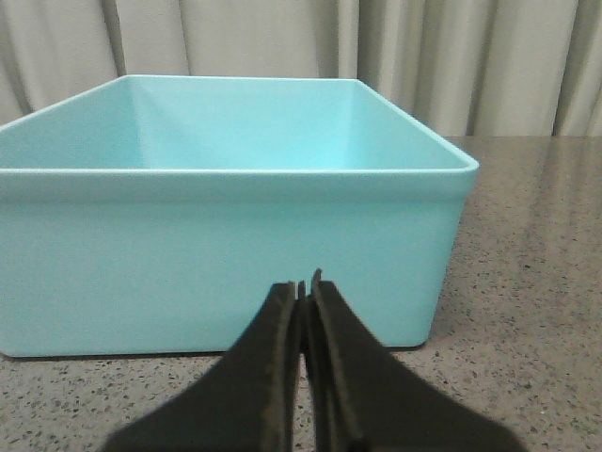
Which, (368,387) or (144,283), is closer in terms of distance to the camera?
(368,387)

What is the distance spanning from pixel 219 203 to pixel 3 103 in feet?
1.960

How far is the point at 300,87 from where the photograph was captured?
0.478 metres

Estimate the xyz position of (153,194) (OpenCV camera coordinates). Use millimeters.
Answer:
(-61, -4, 190)

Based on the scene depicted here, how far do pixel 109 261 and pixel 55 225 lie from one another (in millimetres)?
26

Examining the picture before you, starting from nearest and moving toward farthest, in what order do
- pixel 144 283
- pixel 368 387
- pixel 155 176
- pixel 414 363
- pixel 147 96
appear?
1. pixel 368 387
2. pixel 155 176
3. pixel 144 283
4. pixel 414 363
5. pixel 147 96

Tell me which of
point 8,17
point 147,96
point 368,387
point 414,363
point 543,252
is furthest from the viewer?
point 8,17

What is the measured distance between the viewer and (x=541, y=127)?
2.334ft

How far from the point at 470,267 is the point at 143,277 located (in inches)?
8.77

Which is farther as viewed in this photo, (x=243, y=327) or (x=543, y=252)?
(x=543, y=252)

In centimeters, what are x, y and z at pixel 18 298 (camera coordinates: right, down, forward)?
(-12.8, 4.2, 21.0)

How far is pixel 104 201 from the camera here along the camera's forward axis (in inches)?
7.51

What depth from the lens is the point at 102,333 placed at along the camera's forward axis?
0.729 ft

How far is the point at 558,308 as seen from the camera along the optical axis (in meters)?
0.281

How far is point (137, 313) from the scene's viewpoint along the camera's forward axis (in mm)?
218

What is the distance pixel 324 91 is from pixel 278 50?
19.6 centimetres

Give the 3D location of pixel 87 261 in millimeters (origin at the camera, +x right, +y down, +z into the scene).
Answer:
(-94, 25, 203)

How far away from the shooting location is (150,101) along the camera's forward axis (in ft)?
1.561

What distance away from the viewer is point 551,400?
0.698 ft

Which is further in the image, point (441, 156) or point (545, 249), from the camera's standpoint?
point (545, 249)

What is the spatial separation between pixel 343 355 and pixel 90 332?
18.3 centimetres

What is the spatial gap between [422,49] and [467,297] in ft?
1.671

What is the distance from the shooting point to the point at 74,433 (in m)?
0.190
